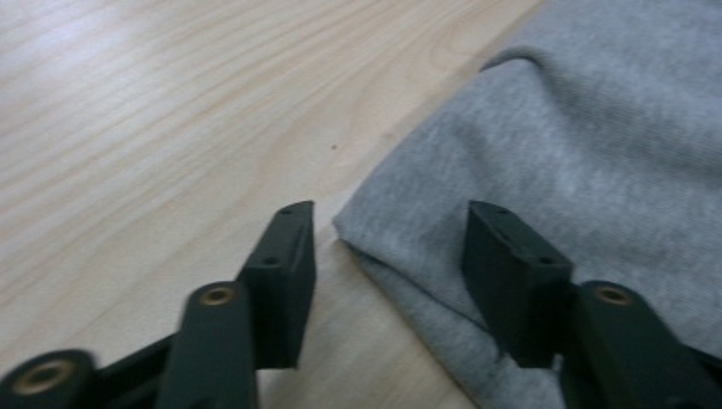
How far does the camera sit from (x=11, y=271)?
0.105 m

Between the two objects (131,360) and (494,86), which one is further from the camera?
(494,86)

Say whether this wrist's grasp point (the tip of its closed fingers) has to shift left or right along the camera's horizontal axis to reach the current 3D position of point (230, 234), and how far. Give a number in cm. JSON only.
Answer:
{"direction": "left", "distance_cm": 5.0}

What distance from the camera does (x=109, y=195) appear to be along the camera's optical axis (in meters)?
0.118

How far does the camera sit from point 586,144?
0.356ft

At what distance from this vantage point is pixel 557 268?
6.4 centimetres

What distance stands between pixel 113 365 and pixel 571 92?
5.08 inches

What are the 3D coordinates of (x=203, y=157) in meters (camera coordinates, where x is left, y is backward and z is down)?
(0.054, -0.126, -0.016)

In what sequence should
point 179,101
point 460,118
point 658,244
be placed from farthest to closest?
point 179,101 > point 460,118 > point 658,244

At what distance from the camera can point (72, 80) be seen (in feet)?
0.444

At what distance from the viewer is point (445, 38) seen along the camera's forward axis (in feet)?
0.531

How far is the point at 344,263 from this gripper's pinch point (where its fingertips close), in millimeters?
18

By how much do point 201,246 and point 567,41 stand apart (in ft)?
0.433

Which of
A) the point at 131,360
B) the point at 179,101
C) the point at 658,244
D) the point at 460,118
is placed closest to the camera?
the point at 131,360

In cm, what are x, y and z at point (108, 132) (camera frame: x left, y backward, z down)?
(8.8, -12.7, -2.5)

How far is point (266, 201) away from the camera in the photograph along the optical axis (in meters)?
0.121

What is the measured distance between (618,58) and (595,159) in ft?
0.116

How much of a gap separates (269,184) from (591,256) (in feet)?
0.312

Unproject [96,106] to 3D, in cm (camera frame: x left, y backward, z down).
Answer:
(9.5, -13.2, -3.5)

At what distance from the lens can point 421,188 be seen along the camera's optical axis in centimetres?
9.3

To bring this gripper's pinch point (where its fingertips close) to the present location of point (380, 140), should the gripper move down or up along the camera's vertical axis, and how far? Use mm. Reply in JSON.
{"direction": "up", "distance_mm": 31}

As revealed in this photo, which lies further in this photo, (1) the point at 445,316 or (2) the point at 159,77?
(2) the point at 159,77

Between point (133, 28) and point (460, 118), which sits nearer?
point (460, 118)

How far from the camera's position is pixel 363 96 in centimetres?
14.4

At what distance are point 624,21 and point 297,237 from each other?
0.132m

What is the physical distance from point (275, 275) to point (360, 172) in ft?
0.219

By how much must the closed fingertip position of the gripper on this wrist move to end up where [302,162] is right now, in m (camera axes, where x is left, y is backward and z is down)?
(0.030, -0.015, -0.022)
